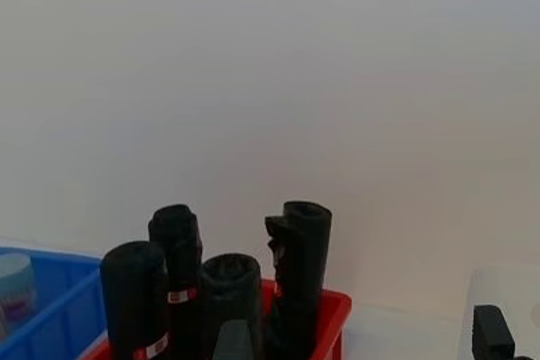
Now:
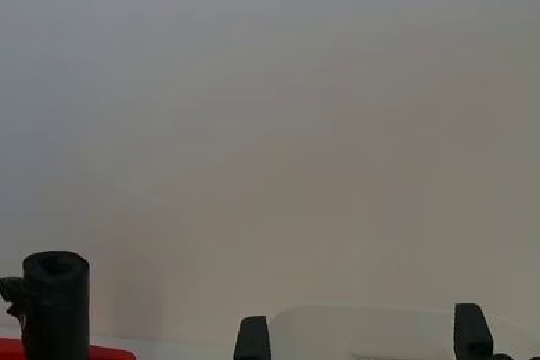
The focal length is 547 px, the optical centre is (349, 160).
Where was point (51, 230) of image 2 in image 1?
[272, 200]
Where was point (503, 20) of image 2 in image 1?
out of view
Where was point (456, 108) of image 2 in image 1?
out of view
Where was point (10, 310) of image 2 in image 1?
[270, 243]
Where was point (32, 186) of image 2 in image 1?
[262, 162]
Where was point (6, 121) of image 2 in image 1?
[249, 108]
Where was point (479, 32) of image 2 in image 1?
out of view
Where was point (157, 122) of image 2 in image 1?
[370, 111]
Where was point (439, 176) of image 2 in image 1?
out of view
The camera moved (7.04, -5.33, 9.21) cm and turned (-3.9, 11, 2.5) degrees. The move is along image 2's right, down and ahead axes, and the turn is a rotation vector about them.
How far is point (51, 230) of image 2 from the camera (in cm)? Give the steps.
Match in image 1: (272, 200)
Lens distortion: small
With the camera's turn undone = (272, 200) rotated by (3.9, -11, -2.5) degrees = (162, 169)
Parallax in x = 162 - 51 = 111 px
Pixels from centre = 162 - 349 = -187 px
Depth = (focal length * move right - pixels from centre * move ahead) / parallax = (547 * 7.04 - (-187) * 9.21) / 111 = (3850.88 - (-1722.27)) / 111 = 5573.15 / 111 = 50.2 cm
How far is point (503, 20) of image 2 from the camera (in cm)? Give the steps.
Match in image 1: out of view, so can't triangulate
Estimated depth: about 39.2 cm
